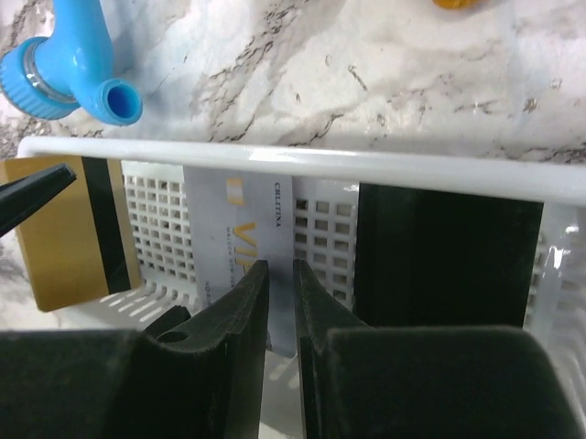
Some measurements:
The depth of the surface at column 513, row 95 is 4.3 inches.
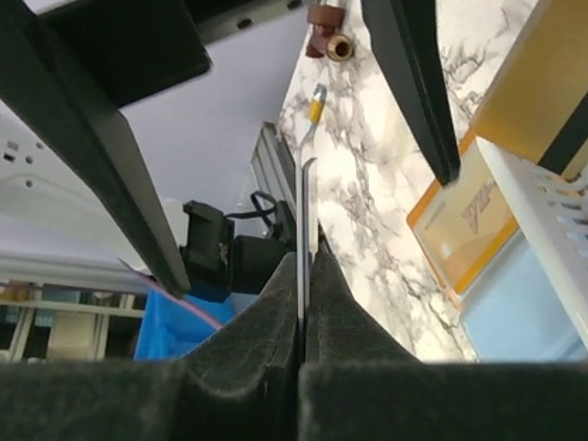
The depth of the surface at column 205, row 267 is 21.6 inches.
